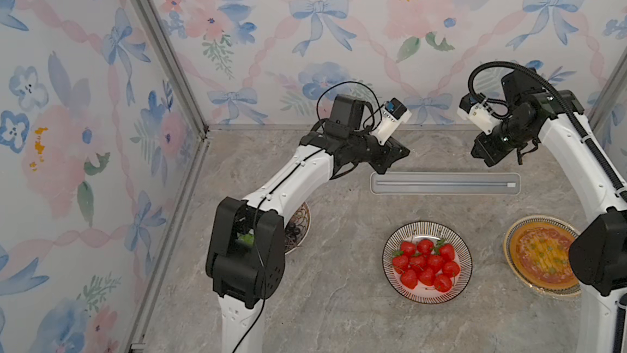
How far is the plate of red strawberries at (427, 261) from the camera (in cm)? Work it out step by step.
Edges: (397, 291), (457, 231)
True size ~ 20.2 cm
Apparent size = sqrt((457 - 397)**2 + (291 - 231)**2) = 85 px
Focal length ~ 410 px
Depth = focal length * true size / apparent size = 410 * 20.2 / 85 = 97.4 cm
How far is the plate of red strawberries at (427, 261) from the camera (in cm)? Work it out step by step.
Edges: (397, 231), (457, 291)
True size ~ 19.2 cm
Apparent size = sqrt((457 - 397)**2 + (291 - 231)**2) = 85 px
Depth = focal length * true size / apparent size = 410 * 19.2 / 85 = 92.6 cm
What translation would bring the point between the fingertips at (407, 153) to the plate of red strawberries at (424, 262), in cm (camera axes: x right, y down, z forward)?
3.9, 24.7, 0.7
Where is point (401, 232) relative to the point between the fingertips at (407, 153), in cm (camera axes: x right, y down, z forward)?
-0.9, 18.7, 5.7
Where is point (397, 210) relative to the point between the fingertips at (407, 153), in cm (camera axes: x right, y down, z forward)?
-1.5, 14.3, 13.8
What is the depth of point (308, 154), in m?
0.68
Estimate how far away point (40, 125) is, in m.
0.65
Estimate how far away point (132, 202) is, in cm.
92.5
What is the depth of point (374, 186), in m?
0.96
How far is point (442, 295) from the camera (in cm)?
88.8
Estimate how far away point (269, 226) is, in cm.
52.9
